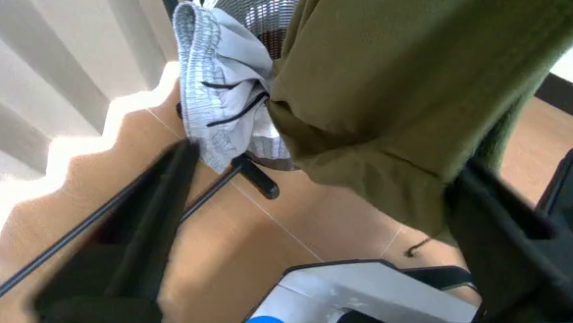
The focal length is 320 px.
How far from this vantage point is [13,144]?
716 millimetres

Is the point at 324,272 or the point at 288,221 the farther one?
the point at 288,221

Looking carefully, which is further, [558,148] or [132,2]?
[558,148]

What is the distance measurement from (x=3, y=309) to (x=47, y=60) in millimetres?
528

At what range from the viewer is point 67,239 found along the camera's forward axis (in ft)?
2.431

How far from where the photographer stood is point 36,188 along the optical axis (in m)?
0.790

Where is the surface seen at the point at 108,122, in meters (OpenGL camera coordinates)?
(-0.490, 0.108, -0.877)

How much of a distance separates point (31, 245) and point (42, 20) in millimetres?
495

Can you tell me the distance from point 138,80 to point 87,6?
0.767 ft

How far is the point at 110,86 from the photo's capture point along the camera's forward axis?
2.704ft

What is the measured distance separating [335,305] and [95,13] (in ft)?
2.427

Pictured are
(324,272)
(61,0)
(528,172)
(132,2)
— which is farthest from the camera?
(528,172)

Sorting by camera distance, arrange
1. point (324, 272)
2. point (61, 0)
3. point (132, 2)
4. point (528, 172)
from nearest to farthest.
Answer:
point (324, 272) → point (61, 0) → point (132, 2) → point (528, 172)

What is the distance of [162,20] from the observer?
2.660ft

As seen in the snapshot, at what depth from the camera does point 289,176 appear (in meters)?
0.834

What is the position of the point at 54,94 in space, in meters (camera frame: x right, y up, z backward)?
(-0.512, 0.147, -0.701)

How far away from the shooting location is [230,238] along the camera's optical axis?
0.757 m

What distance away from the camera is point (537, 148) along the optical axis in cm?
90.7

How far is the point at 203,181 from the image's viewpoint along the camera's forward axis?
81.4 cm

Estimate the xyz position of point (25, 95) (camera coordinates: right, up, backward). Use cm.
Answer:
(-54.7, 13.8, -66.5)

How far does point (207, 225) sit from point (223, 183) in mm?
111

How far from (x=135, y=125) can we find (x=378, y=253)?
723 millimetres

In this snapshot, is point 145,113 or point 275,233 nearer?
point 275,233
